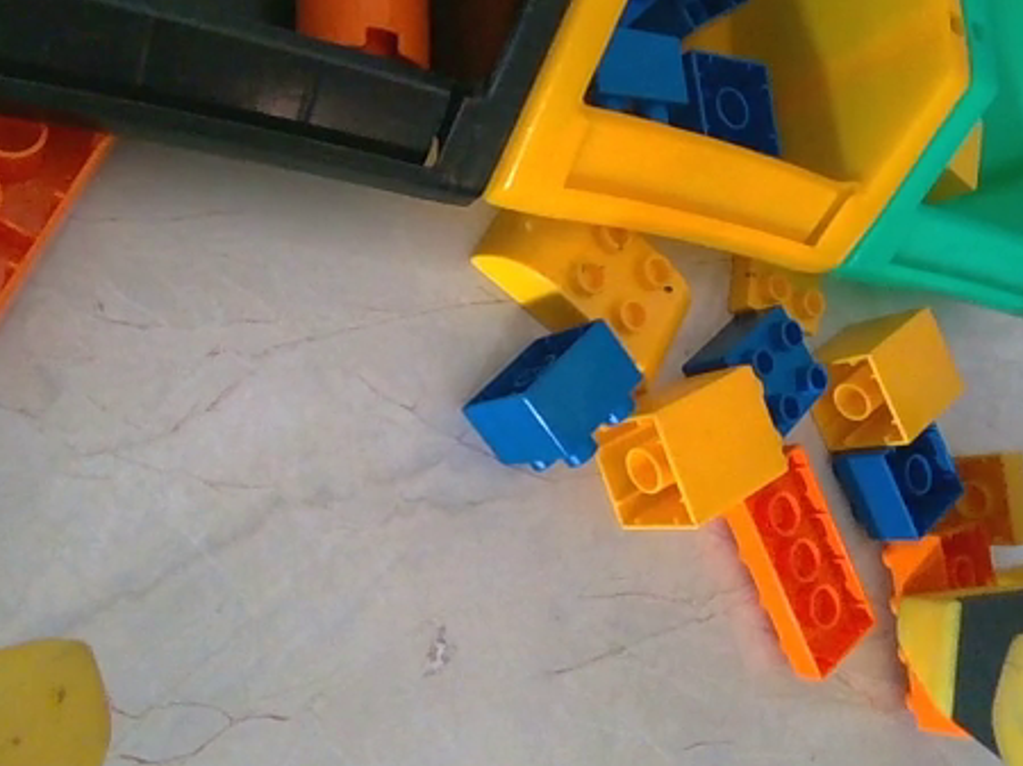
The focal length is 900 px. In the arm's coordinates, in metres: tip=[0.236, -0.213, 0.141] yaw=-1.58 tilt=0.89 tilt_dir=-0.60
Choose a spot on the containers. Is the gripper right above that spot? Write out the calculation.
Containers: pixel (692, 182)
Going straight down, the gripper lands at: (223, 628)
Offset right in the image ≈ 0.096 m
Offset up in the image ≈ 0.109 m
Image right, in the arm's axes = (cos(yaw), sin(yaw)) = (cos(-1.58), sin(-1.58)) = (-0.009, -1.000)
Image up, in the arm's axes = (-sin(yaw), cos(yaw)) = (1.000, -0.009)
Move = offset right · image right + offset up · image up = 0.096 · (-0.009, -1.000) + 0.109 · (1.000, -0.009) = (0.108, -0.097) m
Goal = tip + move = (0.236, -0.213) + (0.108, -0.097) = (0.344, -0.310) m
Length of the move = √(0.108² + (-0.097)²) = 0.145 m
Lined up (within 0.02 m)? 0.145 ≥ 0.02, so no
